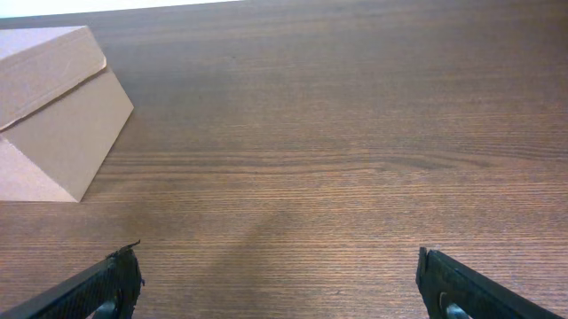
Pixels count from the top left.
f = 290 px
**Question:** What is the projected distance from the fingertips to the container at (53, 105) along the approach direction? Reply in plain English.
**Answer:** Depth-wise, along the approach, the container at (53, 105) lies in front of the fingers by 15.5cm.

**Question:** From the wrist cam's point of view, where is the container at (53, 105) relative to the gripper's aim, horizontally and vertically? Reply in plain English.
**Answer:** In the plane normal to the approach direction, the tool must move to align with the container at (53, 105) by 18.6cm to the left and 1.4cm up.

